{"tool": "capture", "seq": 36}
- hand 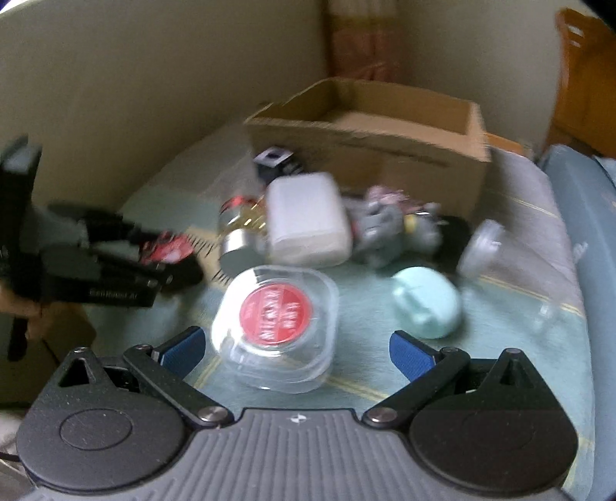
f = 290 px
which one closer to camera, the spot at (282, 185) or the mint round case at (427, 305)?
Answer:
Looks like the mint round case at (427, 305).
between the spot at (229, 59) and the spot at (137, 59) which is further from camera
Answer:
The spot at (229, 59) sits farther back.
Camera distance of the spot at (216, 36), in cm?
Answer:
43 cm from the camera.
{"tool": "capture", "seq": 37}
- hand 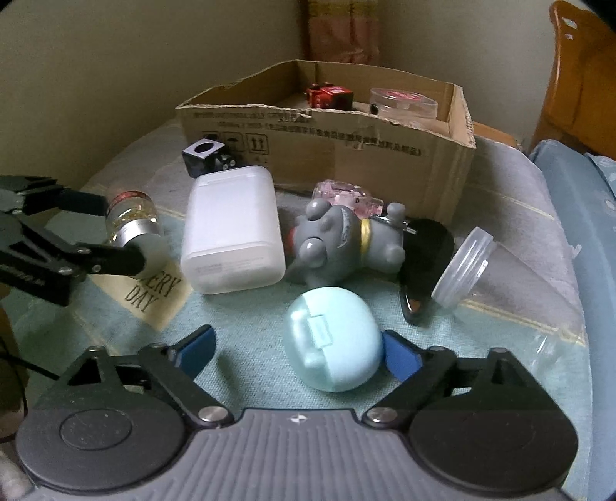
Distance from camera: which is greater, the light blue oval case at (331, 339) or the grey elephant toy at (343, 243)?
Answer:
It would be the grey elephant toy.
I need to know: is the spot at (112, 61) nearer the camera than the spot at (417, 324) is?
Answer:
No
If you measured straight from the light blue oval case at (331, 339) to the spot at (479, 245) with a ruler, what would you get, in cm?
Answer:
Roughly 9 cm in a straight line.
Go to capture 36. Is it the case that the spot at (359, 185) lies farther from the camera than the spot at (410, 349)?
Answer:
Yes
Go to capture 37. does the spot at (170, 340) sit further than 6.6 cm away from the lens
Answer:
Yes
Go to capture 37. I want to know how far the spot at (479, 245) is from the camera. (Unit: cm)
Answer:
13 cm.
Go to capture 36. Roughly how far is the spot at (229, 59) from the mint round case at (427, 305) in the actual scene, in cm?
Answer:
Estimated: 62 cm.
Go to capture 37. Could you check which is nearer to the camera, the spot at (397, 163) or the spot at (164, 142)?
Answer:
It looks like the spot at (397, 163) is nearer.
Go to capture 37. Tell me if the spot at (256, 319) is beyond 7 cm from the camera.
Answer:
Yes
